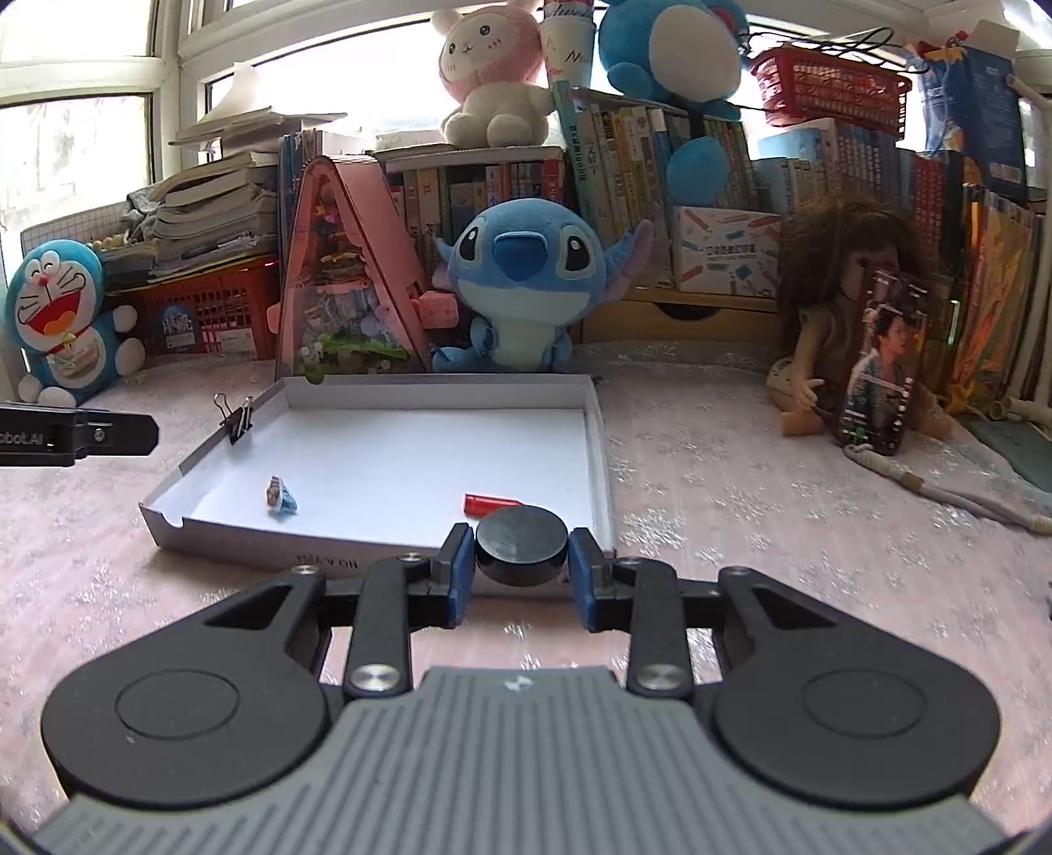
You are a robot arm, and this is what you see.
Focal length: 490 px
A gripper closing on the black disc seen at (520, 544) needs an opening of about 2.4 cm.
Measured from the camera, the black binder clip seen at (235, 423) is 36.7 cm away.
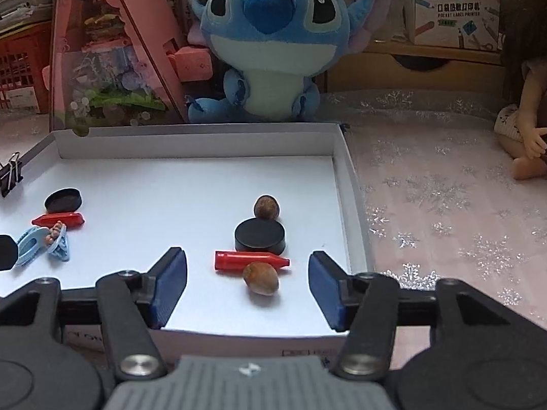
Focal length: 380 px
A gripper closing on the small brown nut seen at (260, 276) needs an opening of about 2.0 cm.
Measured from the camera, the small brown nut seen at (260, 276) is 21.1 cm away.
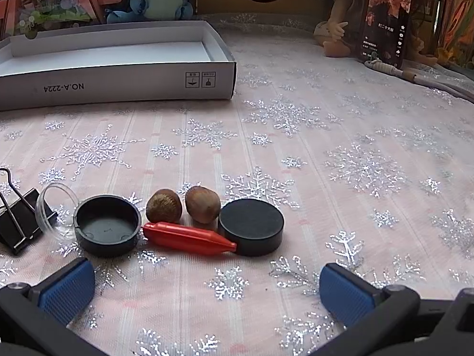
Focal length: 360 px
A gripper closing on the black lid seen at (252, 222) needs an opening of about 3.2 cm.
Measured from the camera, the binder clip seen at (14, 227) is 16.1 cm away.
